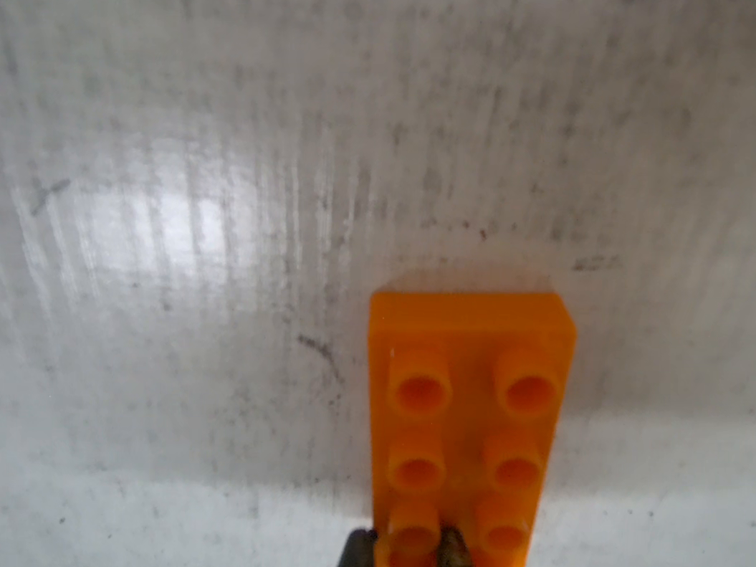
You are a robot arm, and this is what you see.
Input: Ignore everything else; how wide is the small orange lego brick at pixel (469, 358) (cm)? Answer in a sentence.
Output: Width-wise, the small orange lego brick at pixel (469, 358) comes in at 3.1 centimeters.
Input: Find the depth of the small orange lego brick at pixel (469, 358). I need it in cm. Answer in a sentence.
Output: Looking through the camera, the small orange lego brick at pixel (469, 358) is about 7.5 centimeters away.
